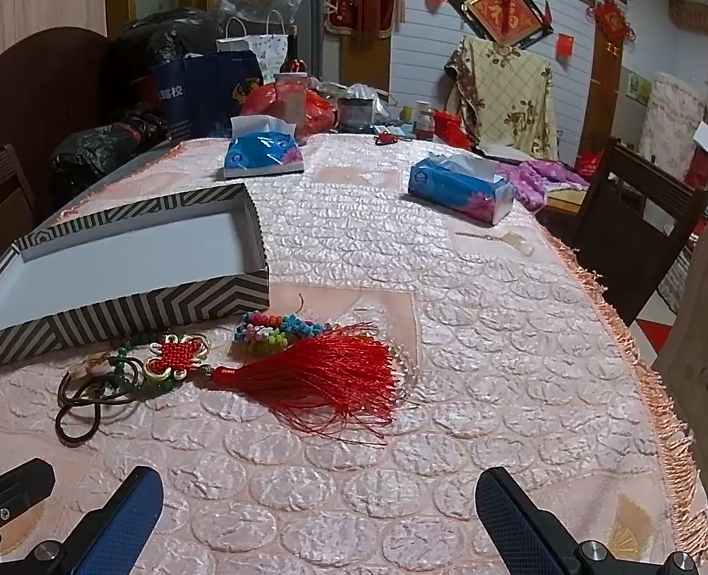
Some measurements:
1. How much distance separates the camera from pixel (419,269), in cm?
35.8
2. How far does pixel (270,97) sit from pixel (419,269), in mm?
666
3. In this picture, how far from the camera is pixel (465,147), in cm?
175.5
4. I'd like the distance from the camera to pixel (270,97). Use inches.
31.1
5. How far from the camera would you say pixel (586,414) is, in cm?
21.9
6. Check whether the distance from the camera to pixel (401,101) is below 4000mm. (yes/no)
yes
